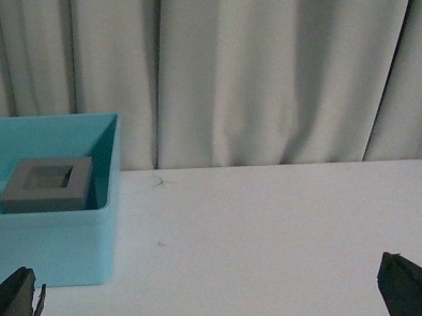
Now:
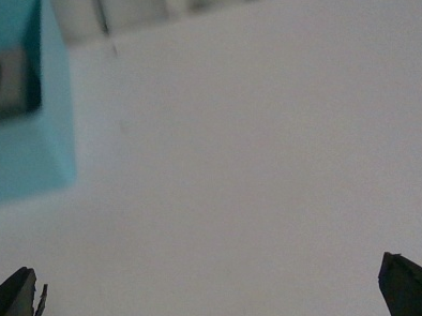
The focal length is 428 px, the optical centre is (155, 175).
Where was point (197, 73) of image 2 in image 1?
[232, 214]
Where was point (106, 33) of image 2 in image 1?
[156, 169]
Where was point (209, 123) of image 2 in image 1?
[238, 256]
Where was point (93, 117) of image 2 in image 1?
[134, 231]
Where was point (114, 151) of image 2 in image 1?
[148, 263]
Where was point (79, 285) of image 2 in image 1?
out of view
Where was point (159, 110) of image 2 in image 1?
[194, 237]
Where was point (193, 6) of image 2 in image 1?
[233, 163]
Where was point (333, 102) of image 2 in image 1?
[352, 260]
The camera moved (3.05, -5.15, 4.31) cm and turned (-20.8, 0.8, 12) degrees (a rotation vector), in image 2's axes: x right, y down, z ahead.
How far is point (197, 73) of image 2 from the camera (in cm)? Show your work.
Same point in image 1: (232, 214)
Lens distortion: small
Without the rotation = (232, 214) rotated by (20.8, -0.8, -12) degrees = (219, 40)
Disparity in y = 40 − 73 = -33 px
Pixels from centre = 40 − 175 = -135 px
Depth = (focal length × move down − pixels from centre × move ahead) / disparity = (428 × (-5.15) − (-135) × 4.31) / (-33) = (-2204.2 − (-581.85)) / (-33) = -1622.35 / (-33) = 49.2 cm
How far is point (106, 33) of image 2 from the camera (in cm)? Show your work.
Same point in image 1: (156, 169)
Lens distortion: small
Without the rotation = (156, 169) rotated by (20.8, -0.8, -12) degrees = (131, 7)
Disparity in y = 7 − 33 = -26 px
Pixels from centre = 7 − 175 = -168 px
Depth = (focal length × move down − pixels from centre × move ahead) / disparity = (428 × (-5.15) − (-168) × 4.31) / (-26) = (-2204.2 − (-724.08)) / (-26) = -1480.12 / (-26) = 56.9 cm
